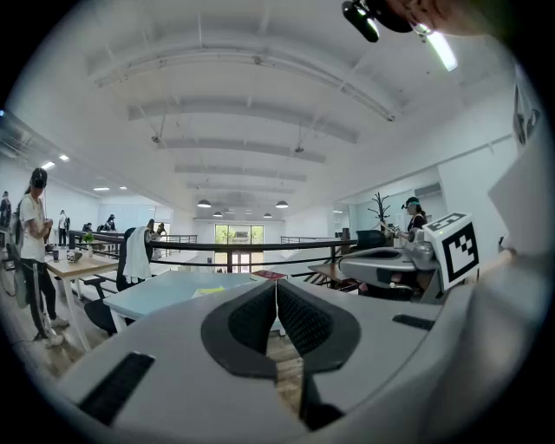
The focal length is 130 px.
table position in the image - <165, 293>
